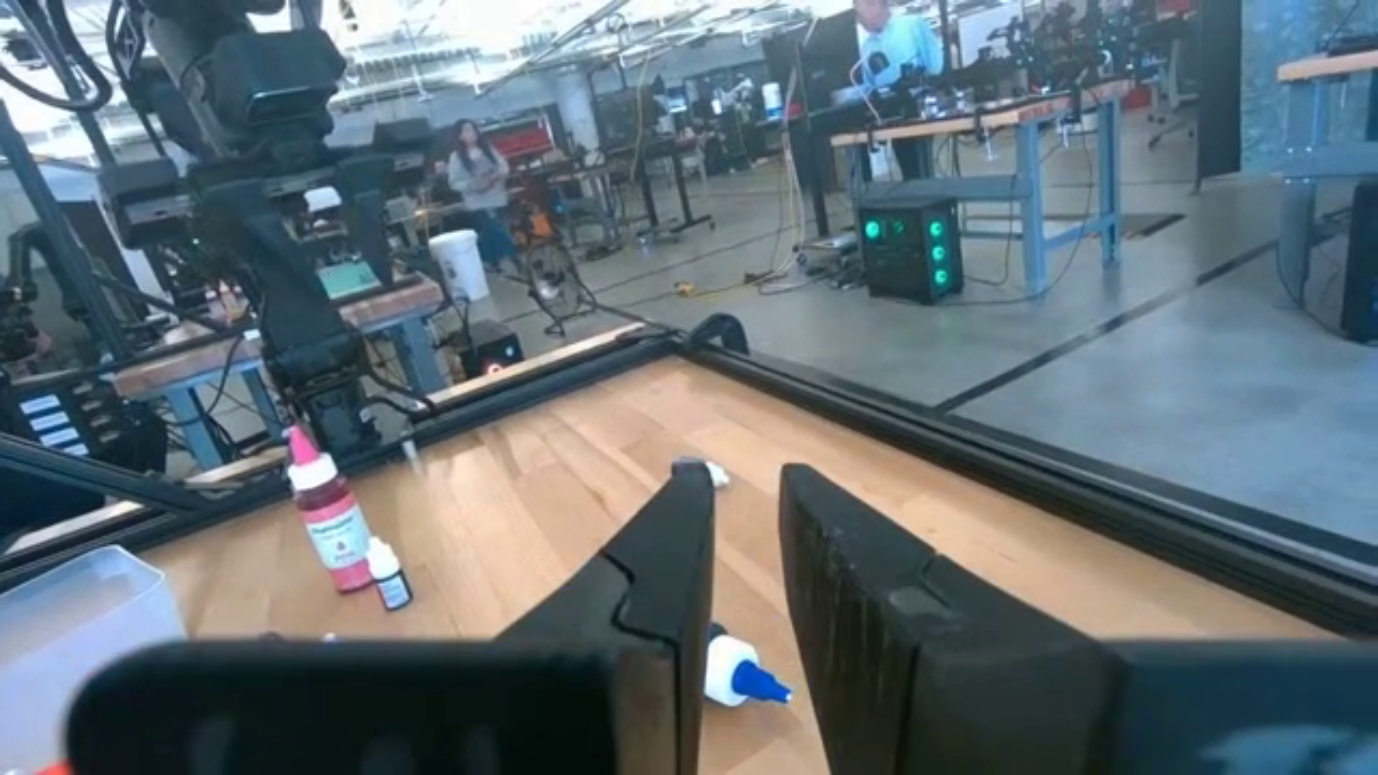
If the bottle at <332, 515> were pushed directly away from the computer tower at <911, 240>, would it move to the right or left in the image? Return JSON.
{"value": "left"}
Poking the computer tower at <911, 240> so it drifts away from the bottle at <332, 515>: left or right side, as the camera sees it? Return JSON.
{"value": "left"}
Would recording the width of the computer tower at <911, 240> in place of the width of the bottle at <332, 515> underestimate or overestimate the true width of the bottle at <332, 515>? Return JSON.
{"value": "overestimate"}
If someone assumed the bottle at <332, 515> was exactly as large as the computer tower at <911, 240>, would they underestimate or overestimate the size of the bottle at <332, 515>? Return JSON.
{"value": "overestimate"}
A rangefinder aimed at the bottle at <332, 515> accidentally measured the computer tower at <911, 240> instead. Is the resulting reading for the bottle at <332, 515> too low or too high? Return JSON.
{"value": "too high"}
